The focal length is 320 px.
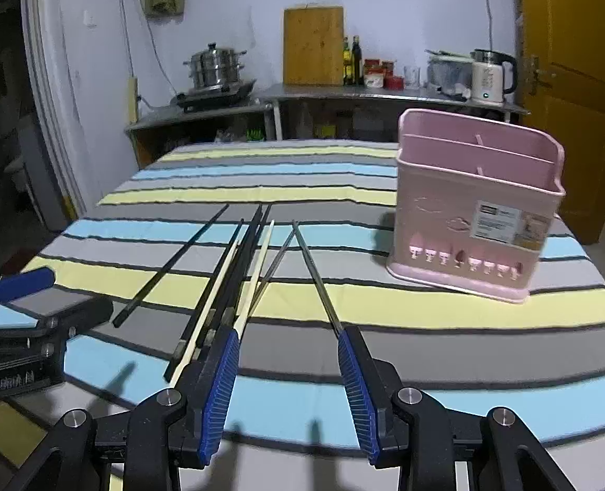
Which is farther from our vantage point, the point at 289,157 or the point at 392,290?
the point at 289,157

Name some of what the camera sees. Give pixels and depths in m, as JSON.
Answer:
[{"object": "white kettle", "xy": [490, 79], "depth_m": 1.018}, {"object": "low counter", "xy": [343, 92], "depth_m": 1.236}, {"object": "wooden cutting board", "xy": [314, 45], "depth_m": 1.413}, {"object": "steel steamer pot", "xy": [215, 65], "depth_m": 1.285}]

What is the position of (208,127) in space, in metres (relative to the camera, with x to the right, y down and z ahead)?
(-0.460, -0.585, 1.474)

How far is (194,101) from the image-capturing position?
4.214 feet

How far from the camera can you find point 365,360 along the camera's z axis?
9.4cm

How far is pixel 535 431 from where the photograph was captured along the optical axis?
0.481ft

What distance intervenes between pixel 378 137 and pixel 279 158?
1125 millimetres

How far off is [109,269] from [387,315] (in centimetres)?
30.8

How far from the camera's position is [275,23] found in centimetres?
141.3

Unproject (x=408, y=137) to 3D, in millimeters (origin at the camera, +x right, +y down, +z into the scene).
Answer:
(95, -95, 263)

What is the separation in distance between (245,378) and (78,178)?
139.4cm

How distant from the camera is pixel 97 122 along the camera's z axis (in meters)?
1.139

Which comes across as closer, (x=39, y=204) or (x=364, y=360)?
(x=364, y=360)

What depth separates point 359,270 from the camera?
30.1 cm

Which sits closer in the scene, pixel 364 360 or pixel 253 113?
pixel 364 360

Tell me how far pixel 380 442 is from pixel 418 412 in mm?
12

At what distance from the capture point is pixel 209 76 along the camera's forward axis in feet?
4.311

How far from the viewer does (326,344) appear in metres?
0.231
